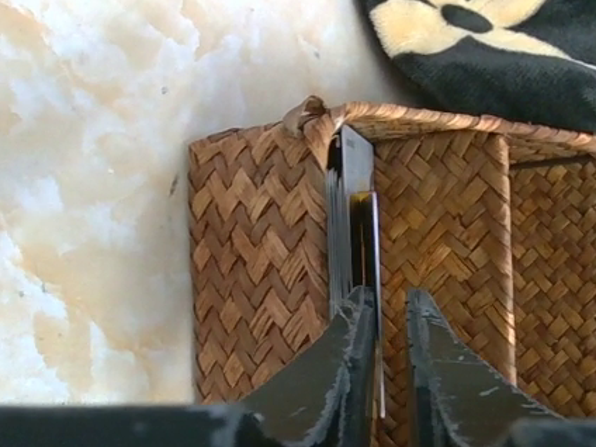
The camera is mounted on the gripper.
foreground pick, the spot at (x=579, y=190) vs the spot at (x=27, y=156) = The spot at (x=27, y=156)
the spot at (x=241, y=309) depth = 20.4 cm
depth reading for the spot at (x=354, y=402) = 8.5 cm
